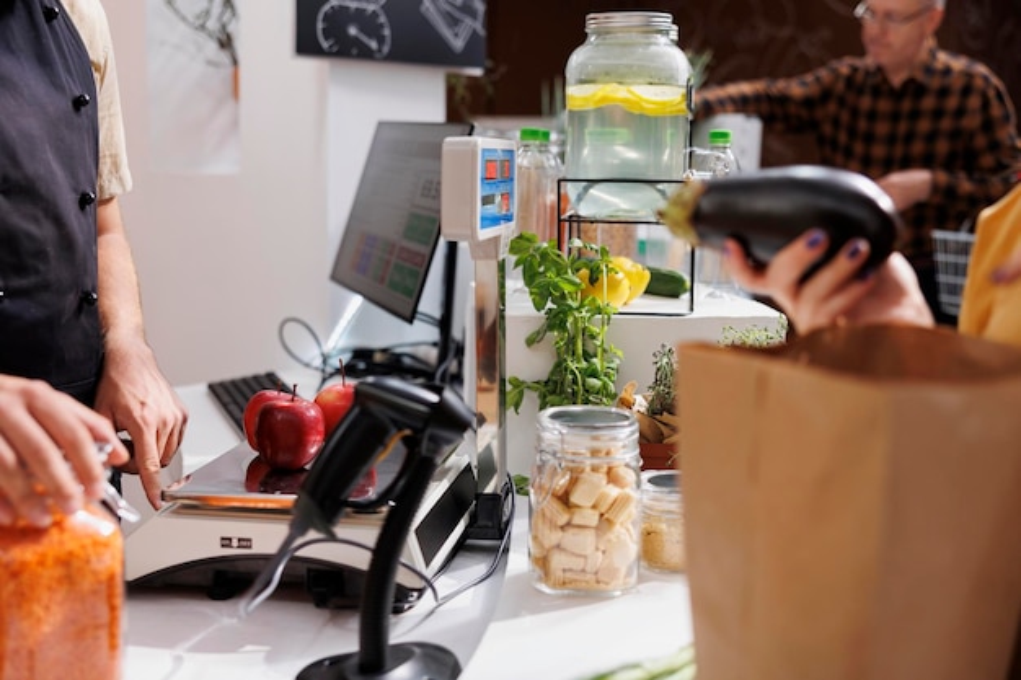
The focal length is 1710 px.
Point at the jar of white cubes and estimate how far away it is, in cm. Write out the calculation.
Location: (584, 501)
Edge pixels: (583, 592), (587, 406)
Apparent size = √((587 − 583)² + (592 − 406)²) = 186 px
Physical size ≈ 17.3 cm
Distance = focal length × physical size ÷ apparent size = 1710 × 17.3 ÷ 186 = 159.0 cm
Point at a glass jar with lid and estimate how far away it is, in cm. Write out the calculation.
Location: (627, 114)
Edge pixels: (615, 217), (636, 12)
Apparent size = √((636 − 615)² + (217 − 12)²) = 206 px
Physical size ≈ 24.8 cm
Distance = focal length × physical size ÷ apparent size = 1710 × 24.8 ÷ 206 = 205.9 cm
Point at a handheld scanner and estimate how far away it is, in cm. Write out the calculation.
Location: (374, 437)
Edge pixels: (292, 519), (447, 388)
Apparent size = √((447 − 292)² + (519 − 388)²) = 203 px
Physical size ≈ 16.2 cm
Distance = focal length × physical size ÷ apparent size = 1710 × 16.2 ÷ 203 = 136.5 cm
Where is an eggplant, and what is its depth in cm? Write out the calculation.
Location: (783, 211)
Edge pixels: (659, 211), (897, 214)
Apparent size = √((897 − 659)² + (214 − 211)²) = 238 px
Physical size ≈ 16.9 cm
Distance = focal length × physical size ÷ apparent size = 1710 × 16.9 ÷ 238 = 121.4 cm
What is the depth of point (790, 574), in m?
1.147
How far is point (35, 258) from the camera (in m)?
1.881
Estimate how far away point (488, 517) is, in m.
1.767
